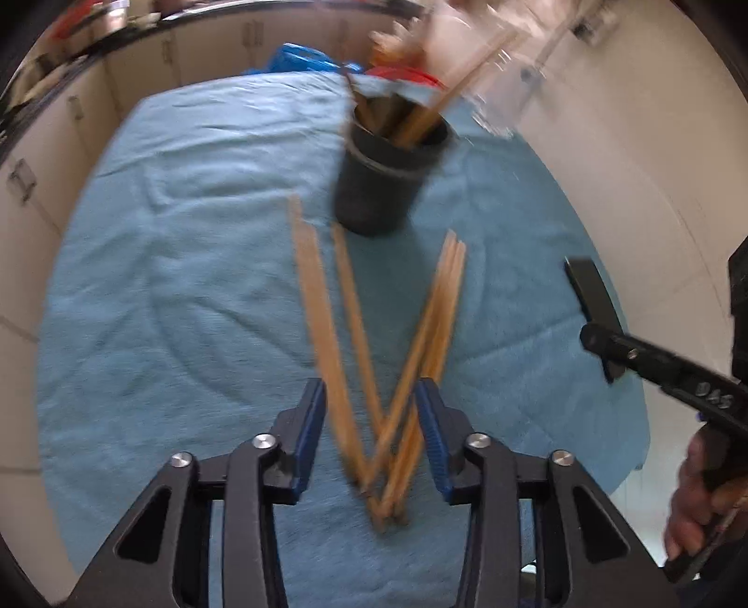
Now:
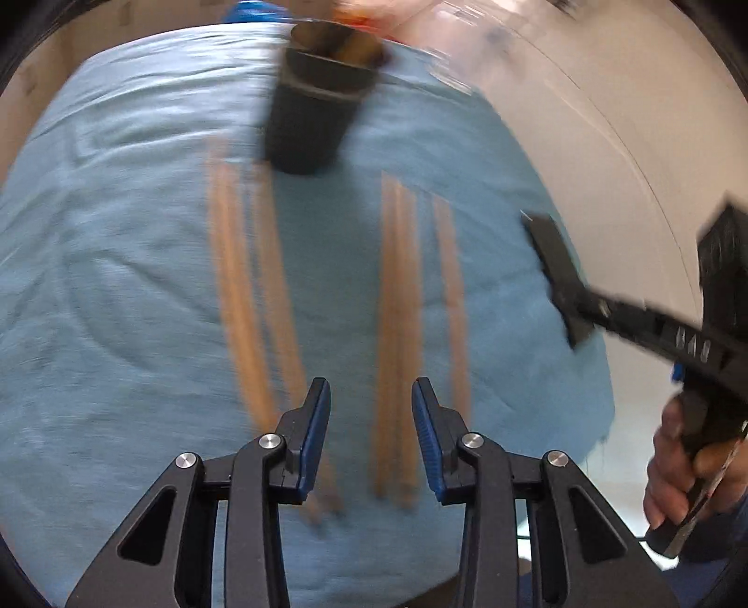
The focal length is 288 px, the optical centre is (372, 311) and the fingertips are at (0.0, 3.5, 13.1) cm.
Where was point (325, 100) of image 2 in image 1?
[393, 178]
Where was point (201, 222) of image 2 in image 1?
[288, 278]
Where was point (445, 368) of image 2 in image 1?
[495, 404]
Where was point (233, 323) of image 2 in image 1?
[323, 368]
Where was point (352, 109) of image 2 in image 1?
[416, 184]
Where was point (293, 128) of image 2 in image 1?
[363, 196]
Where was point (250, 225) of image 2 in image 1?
[332, 283]
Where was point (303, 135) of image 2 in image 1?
[373, 203]
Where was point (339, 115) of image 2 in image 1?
[405, 189]
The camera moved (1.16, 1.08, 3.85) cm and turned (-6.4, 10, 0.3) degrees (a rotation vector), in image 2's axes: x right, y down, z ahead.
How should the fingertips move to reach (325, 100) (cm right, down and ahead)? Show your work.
Match in image 1: (393, 178)
Lens distortion: too large to triangulate
Depth ≈ 13.5 cm
Right of the camera ≈ -2.7 cm
Down from the camera ≈ -12.5 cm
Offset = (right, down, depth) - fingertips = (-2.7, -12.5, 13.5) - (0.0, 3.5, 13.1) = (-2.7, -16.0, 0.4) cm
Between the fingers? no
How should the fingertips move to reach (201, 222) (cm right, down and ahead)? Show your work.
Match in image 1: (288, 278)
Lens distortion: too large to triangulate
Depth ≈ 16.0 cm
Right of the camera ≈ -11.3 cm
Down from the camera ≈ -5.9 cm
Offset = (right, down, depth) - fingertips = (-11.3, -5.9, 16.0) - (0.0, 3.5, 13.1) = (-11.3, -9.4, 2.9) cm
Between the fingers? no
